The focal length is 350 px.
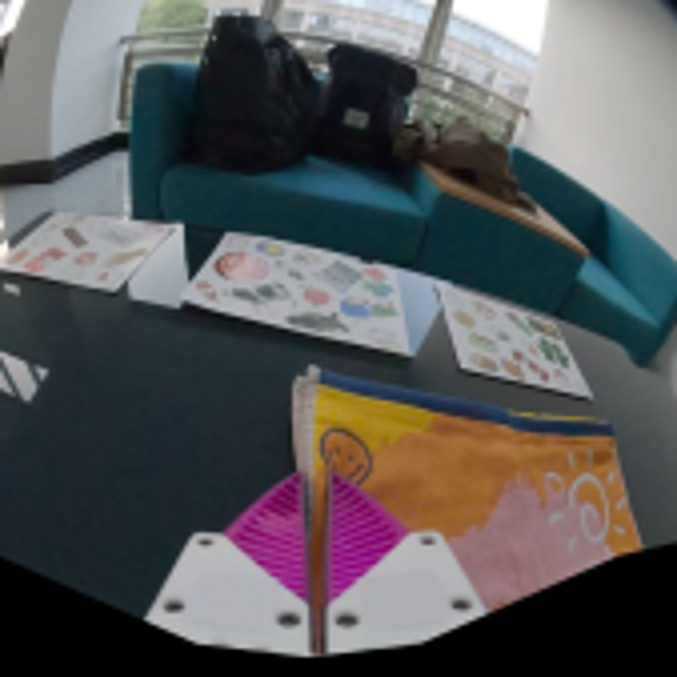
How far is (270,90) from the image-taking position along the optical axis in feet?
1.947

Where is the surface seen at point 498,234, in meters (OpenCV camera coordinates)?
(0.368, -0.235, 0.714)

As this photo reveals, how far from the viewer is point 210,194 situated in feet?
2.218

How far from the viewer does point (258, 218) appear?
71.1cm

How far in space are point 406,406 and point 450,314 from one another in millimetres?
172

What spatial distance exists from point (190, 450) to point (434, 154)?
0.844 metres

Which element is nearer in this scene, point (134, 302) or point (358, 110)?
point (134, 302)

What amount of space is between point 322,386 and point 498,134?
2.896 meters

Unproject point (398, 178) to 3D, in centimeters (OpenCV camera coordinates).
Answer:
(18.9, -48.1, 97.1)

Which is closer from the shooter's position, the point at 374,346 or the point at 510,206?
the point at 374,346

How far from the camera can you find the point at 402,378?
0.953 feet

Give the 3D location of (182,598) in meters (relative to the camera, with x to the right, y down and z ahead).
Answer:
(-0.037, 0.066, 0.062)

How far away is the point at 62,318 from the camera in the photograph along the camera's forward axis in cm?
23.5

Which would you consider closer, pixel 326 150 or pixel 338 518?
pixel 338 518

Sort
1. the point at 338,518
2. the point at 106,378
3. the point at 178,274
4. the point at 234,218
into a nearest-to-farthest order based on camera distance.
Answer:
the point at 338,518
the point at 106,378
the point at 178,274
the point at 234,218

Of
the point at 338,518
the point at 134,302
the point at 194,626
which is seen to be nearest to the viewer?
the point at 194,626

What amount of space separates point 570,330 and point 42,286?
2.289 feet

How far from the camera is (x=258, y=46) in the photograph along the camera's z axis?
0.497m

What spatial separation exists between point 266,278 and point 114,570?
0.963ft

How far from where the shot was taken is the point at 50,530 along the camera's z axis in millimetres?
120

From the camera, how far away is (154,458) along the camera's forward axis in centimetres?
18.1

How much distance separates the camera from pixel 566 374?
36.6 centimetres

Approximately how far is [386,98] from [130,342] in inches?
41.56
